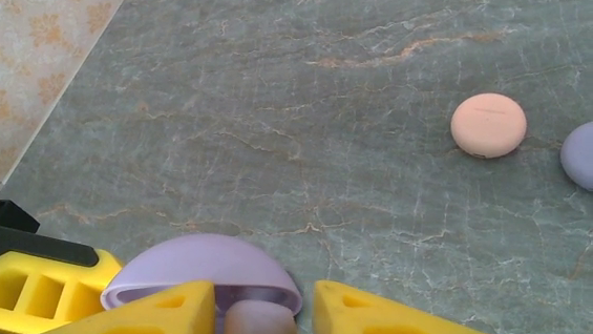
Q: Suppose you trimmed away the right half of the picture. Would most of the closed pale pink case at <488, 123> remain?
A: no
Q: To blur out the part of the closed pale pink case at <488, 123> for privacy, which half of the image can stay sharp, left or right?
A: left
